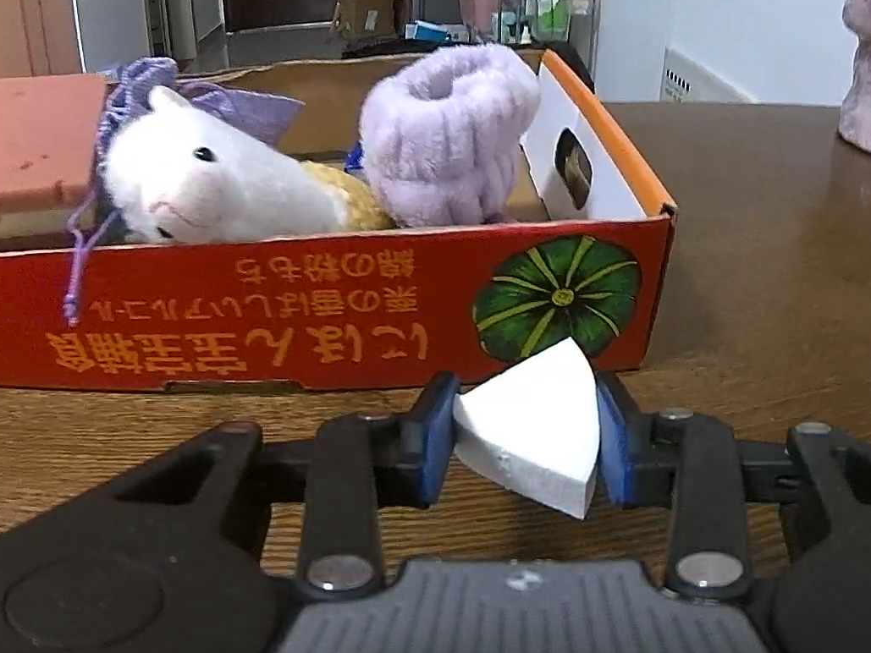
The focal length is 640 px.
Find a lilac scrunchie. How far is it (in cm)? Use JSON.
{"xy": [443, 126], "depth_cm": 21.3}
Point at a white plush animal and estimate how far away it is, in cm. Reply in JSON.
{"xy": [184, 176], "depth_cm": 16.5}
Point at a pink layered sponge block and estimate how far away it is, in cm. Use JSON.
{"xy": [20, 165], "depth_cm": 18.4}
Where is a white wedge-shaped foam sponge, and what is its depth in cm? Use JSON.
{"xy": [528, 432], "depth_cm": 12.7}
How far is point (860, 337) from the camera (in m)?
0.263
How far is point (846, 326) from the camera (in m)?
0.271
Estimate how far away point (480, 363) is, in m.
0.226
